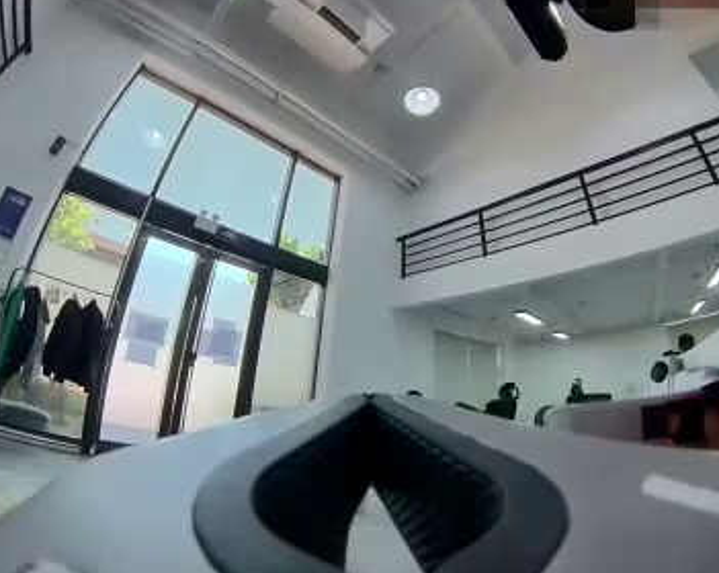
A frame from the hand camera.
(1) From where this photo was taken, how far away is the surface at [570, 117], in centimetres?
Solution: 355
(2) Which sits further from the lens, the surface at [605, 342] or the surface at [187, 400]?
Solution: surface at [605, 342]
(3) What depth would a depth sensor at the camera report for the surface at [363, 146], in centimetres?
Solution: 474
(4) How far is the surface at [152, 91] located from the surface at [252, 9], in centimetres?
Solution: 187
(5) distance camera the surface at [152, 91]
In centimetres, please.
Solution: 317
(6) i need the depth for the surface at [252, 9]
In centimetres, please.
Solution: 330
